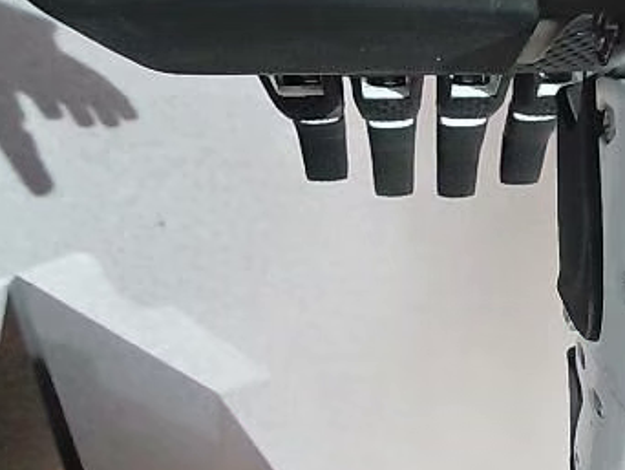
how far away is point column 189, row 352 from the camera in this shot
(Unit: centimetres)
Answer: 70.5 centimetres.
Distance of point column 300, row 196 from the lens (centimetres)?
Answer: 75.8 centimetres from the camera.
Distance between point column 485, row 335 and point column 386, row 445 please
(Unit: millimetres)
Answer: They're about 284 millimetres apart.
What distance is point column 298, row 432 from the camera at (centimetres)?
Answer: I'd say 82.8 centimetres.
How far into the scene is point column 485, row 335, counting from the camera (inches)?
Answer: Approximately 42.6 inches.
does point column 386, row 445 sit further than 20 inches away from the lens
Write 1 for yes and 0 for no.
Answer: 1
